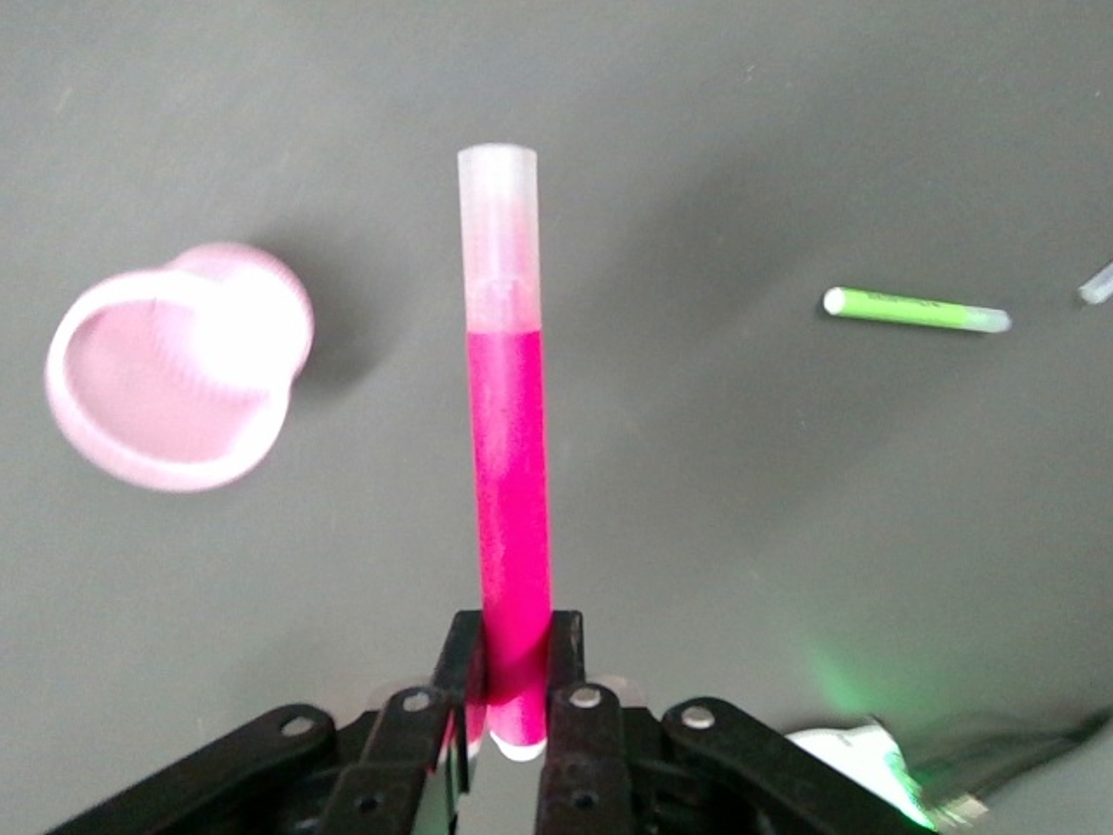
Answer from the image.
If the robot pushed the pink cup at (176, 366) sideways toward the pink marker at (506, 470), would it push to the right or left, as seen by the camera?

right

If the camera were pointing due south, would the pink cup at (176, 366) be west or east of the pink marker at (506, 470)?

east

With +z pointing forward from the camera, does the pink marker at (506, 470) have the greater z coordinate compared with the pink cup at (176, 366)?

no

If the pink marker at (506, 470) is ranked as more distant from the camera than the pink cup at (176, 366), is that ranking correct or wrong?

wrong

